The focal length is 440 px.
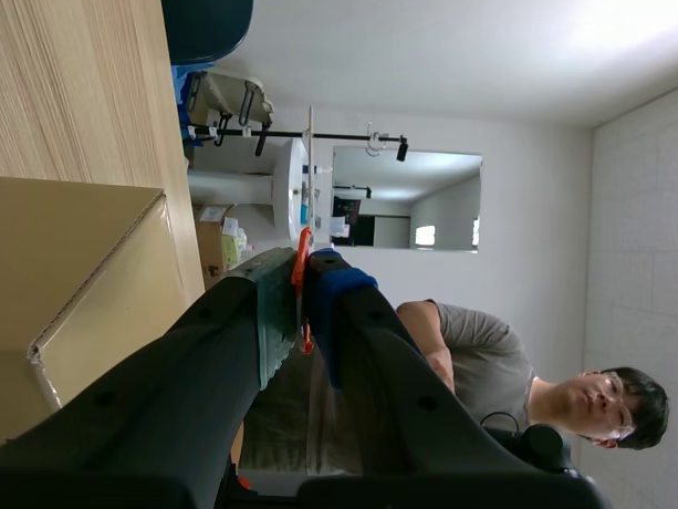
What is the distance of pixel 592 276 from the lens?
92.45 inches

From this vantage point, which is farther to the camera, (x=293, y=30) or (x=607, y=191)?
(x=607, y=191)

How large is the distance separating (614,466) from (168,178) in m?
2.54

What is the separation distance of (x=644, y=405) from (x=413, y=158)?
183.8 cm

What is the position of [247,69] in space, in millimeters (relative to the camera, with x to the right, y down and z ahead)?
(-415, -838, 1942)

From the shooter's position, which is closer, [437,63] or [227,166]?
[437,63]

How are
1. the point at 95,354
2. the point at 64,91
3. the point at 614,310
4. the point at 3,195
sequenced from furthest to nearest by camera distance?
the point at 614,310 > the point at 64,91 > the point at 3,195 > the point at 95,354

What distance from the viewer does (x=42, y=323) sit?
4.75 inches

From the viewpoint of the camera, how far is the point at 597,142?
2340 mm

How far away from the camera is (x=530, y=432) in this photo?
0.94 metres

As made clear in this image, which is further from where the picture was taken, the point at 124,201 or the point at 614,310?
the point at 614,310

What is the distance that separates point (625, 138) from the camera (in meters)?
2.13

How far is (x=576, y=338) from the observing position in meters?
2.41

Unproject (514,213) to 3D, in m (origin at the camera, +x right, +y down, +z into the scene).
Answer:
(0.987, -0.233, 2.408)

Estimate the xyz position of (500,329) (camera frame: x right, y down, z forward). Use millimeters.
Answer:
(375, 173, 999)

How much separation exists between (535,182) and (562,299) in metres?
0.68

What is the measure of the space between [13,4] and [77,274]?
200mm

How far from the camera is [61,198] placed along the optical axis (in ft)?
0.58

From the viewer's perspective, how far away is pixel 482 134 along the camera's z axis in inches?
94.20

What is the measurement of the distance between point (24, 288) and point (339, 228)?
236.6 cm

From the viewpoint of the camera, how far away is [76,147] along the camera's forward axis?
0.30 metres

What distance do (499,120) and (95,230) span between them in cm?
253.3

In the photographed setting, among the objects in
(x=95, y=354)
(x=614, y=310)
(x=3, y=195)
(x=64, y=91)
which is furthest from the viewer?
(x=614, y=310)
